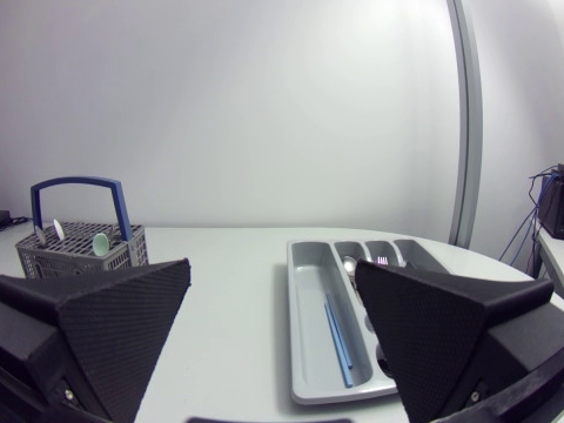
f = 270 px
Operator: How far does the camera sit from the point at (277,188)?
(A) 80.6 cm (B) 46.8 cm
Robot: A
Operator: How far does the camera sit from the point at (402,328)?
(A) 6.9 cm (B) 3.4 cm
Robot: A
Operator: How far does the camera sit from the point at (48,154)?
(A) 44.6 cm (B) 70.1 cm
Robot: B
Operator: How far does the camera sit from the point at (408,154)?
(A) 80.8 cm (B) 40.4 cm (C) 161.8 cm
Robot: A
